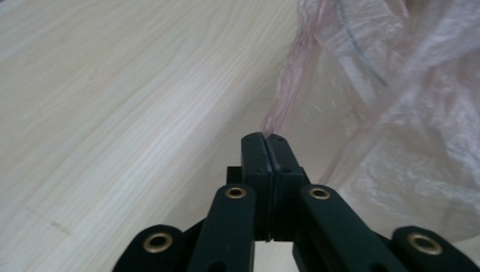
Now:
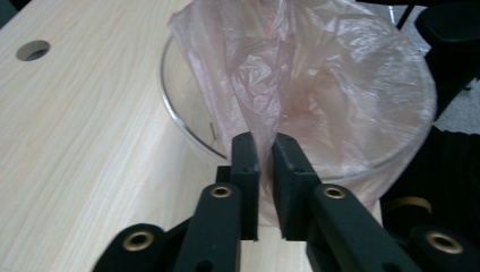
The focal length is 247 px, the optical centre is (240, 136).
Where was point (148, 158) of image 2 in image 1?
[217, 136]
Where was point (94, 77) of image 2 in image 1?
[177, 29]
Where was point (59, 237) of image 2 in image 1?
[95, 193]
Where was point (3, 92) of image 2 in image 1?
[82, 16]
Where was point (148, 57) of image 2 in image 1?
[241, 25]
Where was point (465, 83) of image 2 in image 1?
out of view
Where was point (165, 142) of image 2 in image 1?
[240, 125]
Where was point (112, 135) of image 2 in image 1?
[182, 97]
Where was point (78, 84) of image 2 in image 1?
[159, 31]
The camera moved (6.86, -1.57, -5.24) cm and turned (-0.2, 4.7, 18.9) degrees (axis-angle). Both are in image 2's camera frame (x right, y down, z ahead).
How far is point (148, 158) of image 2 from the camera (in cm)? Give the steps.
Match in image 1: (217, 136)
Lens distortion: small
Without the rotation = (217, 136) rotated by (0.2, -4.7, -18.9) degrees = (198, 146)
Shift in x = 198 − 148 = 50 px
Pixels from centre = 198 − 240 = -42 px
Depth = (focal length × move right − pixels from centre × move ahead) / shift = (247 × 6.86 − (-42) × (-5.24)) / 50 = (1694.42 − 220.08) / 50 = 1474.34 / 50 = 29.5 cm
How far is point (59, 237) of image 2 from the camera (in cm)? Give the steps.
Match in image 1: (95, 193)
Lens distortion: small
Without the rotation = (95, 193) rotated by (0.2, -4.7, -18.9) degrees = (95, 244)
Shift in x = 95 − 59 = 36 px
Pixels from centre = 95 − 240 = -145 px
Depth = (focal length × move right − pixels from centre × move ahead) / shift = (247 × 6.86 − (-145) × (-5.24)) / 36 = (1694.42 − 759.8) / 36 = 934.62 / 36 = 26.0 cm
